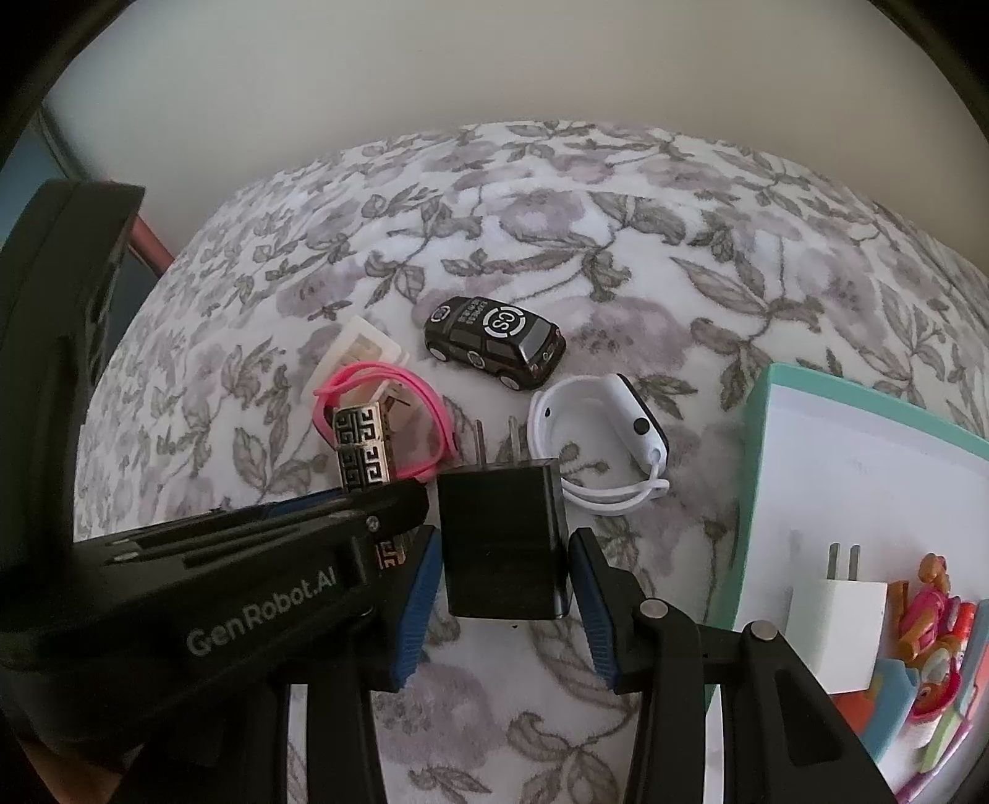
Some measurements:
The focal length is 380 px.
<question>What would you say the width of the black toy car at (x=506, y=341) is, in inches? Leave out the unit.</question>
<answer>1.3</answer>
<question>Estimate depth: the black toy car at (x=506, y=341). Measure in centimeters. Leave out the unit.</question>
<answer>15.7</answer>
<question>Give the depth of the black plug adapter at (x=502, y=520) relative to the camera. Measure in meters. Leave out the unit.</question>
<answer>0.112</answer>
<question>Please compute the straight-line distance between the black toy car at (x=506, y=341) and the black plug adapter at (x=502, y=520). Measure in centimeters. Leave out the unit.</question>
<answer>7.9</answer>
